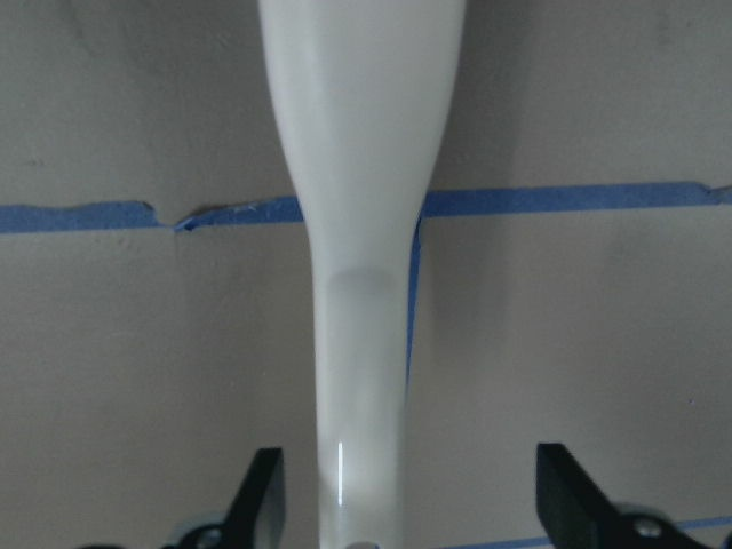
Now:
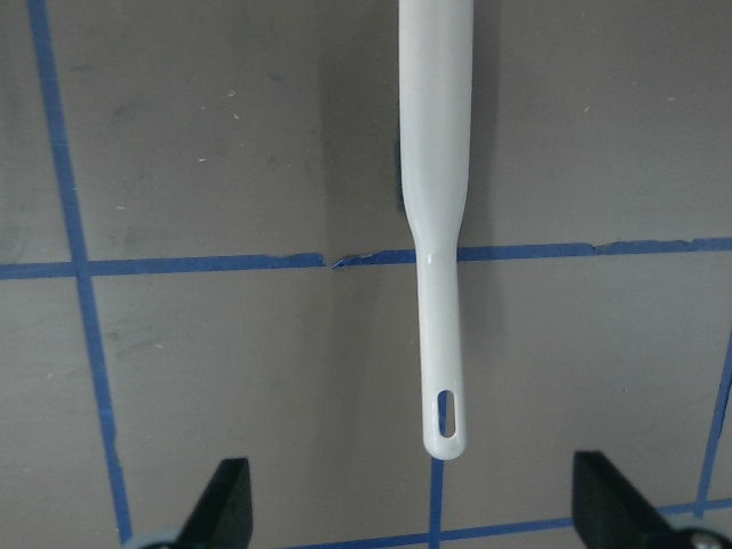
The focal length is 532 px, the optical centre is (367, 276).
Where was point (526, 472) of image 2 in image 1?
[520, 493]
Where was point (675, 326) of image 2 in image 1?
out of view
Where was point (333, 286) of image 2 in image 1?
[183, 262]
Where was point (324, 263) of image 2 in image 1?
[156, 221]
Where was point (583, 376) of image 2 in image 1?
[633, 386]
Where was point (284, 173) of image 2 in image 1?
[11, 22]
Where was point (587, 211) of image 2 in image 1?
[717, 117]
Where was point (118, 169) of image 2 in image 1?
out of view
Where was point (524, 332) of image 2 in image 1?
[546, 329]
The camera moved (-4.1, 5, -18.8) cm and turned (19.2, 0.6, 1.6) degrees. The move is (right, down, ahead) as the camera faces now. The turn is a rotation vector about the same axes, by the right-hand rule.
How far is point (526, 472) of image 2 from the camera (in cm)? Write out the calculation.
Same point in image 1: (520, 493)
Lens distortion: small
With the camera's turn undone = (520, 493) rotated by (-19.2, -0.6, -1.6) degrees = (559, 738)
Parallax in y = 738 − 472 = 266 px
Pixels from centre = 738 − 276 = 462 px
Depth = (focal length × move down − pixels from centre × move ahead) ÷ parallax = (532 × 5 − 462 × (-18.8)) ÷ 266 = (2660 − (-8685.6)) ÷ 266 = 11345.6 ÷ 266 = 42.7 cm
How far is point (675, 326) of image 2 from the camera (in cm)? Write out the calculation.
Same point in image 1: out of view, so can't triangulate
Estimated depth ≈ 40.6 cm
